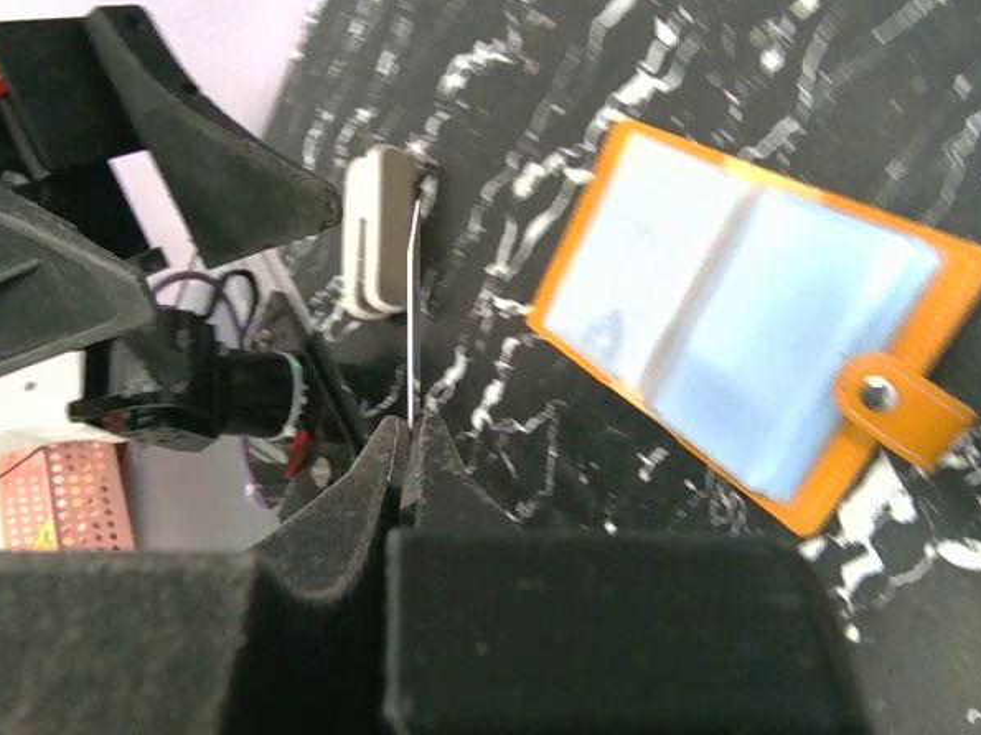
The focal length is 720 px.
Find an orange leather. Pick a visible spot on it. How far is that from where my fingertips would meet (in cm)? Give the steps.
Where the fingertips would meet: at (410, 431), depth ≈ 14.9 cm
Orange leather: at (929, 417), depth ≈ 19.9 cm
Ahead = object depth − fingertip depth = 19.9 − 14.9 = 5.0 cm
Right of the fingertips ≈ 14.3 cm
Down from the fingertips ≈ 0.2 cm
Distance = √(ahead² + right² + down²) = √(5.0² + 14.3² + 0.2²) = 15.2 cm
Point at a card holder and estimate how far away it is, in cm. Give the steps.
Position in the image: (751, 299)
Edge pixels: (713, 467), (818, 189)
Apparent span = √((818 − 713)² + (467 − 189)²) = 297 px
Physical span ≈ 10.4 cm
Depth = focal length × physical span / apparent span = 720 × 10.4 / 297 = 25.2 cm
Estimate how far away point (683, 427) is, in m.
0.267
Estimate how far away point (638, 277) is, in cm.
29.4
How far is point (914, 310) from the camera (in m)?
0.213
